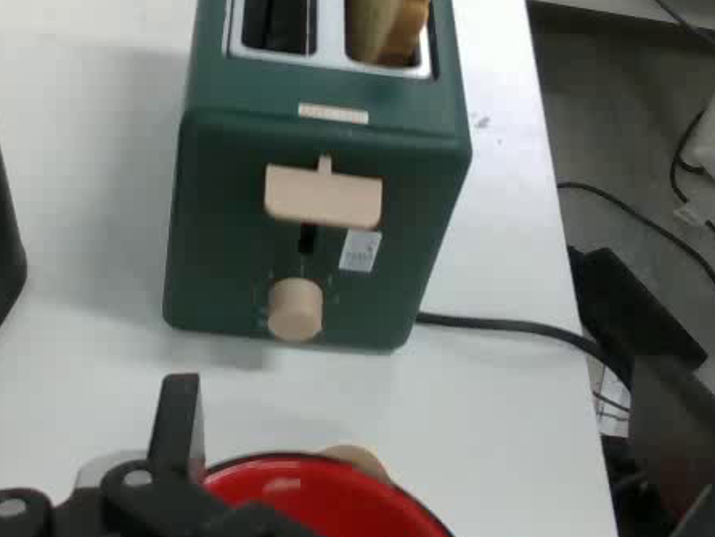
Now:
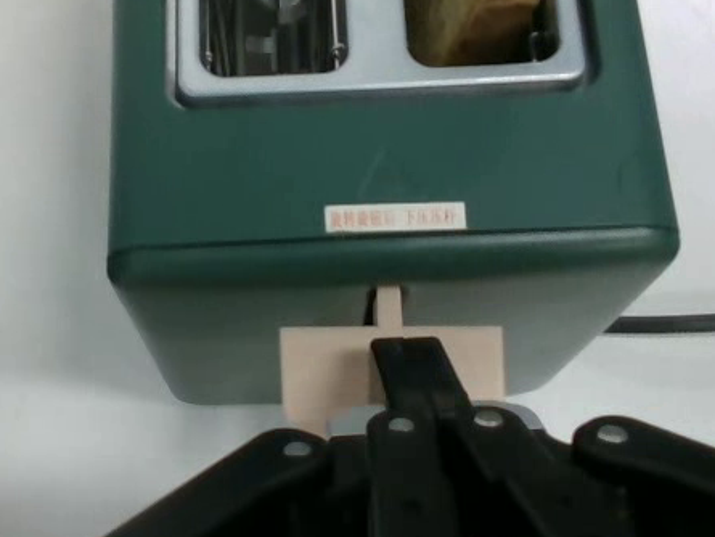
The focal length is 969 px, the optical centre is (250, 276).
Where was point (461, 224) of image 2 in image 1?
[366, 121]
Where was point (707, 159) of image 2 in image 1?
[517, 248]
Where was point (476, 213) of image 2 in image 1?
[373, 118]
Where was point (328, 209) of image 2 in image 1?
[300, 104]
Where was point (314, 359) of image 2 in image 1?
[282, 187]
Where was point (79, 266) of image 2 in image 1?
[106, 246]
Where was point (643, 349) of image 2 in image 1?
[470, 341]
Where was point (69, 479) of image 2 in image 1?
[83, 364]
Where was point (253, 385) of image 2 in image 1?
[223, 292]
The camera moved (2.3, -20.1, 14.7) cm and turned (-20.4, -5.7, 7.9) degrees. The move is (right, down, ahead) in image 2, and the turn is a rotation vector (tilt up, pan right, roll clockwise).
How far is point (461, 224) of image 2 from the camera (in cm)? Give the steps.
In image 1: (366, 121)
Lens distortion: small
Without the rotation = (366, 121) rotated by (20.4, 5.7, -7.9) degrees = (437, -303)
Shift in y = -303 - 224 = -527 px
Pixels from centre = -303 - 276 = -579 px
Depth = (focal length * move down - pixels from centre * move ahead) / shift = (969 * (-20.1) - (-579) * 14.7) / (-527) = (-19476.9 - (-8511.3)) / (-527) = -10965.6 / (-527) = 20.8 cm
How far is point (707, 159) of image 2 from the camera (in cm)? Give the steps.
In image 1: (517, 248)
Lens distortion: small
Without the rotation = (517, 248) rotated by (20.4, 5.7, -7.9) degrees = (620, -174)
Shift in y = -174 - 159 = -333 px
Pixels from centre = -174 - 276 = -450 px
Depth = (focal length * move down - pixels from centre * move ahead) / shift = (969 * (-20.1) - (-450) * 14.7) / (-333) = (-19476.9 - (-6615)) / (-333) = -12861.9 / (-333) = 38.6 cm
